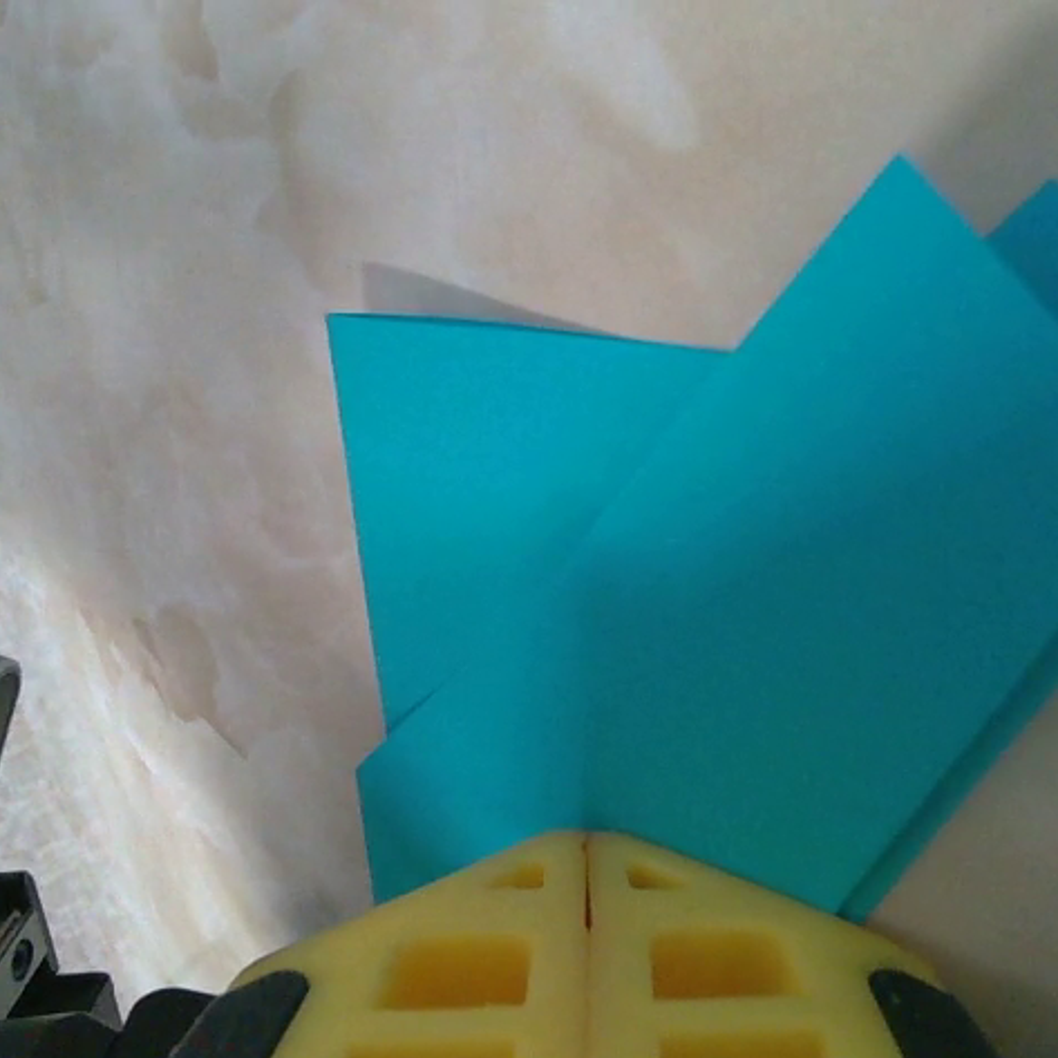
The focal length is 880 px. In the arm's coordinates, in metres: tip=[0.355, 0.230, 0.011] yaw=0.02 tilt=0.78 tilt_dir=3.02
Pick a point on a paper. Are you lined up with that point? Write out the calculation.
Paper: at (804, 627)
Spot straight below the gripper: (596, 871)
Offset right in the picture ≈ 0.022 m
Offset up in the picture ≈ 0.037 m
Picture right, in the arm's axes = (cos(yaw), sin(yaw)) = (cos(0.02), sin(0.02)) = (1.000, 0.020)
Picture up, in the arm's axes = (-sin(yaw), cos(yaw)) = (-0.020, 1.000)
Move = offset right × picture right + offset up × picture up = 0.022 × (1.000, 0.020) + 0.037 × (-0.020, 1.000) = (0.021, 0.037) m
Target = tip + move = (0.355, 0.230) + (0.021, 0.037) = (0.376, 0.267) m
Length of the move = √(0.021² + 0.037²) = 0.043 m
Lined up (within 0.02 m)? 0.043 ≥ 0.02, so no
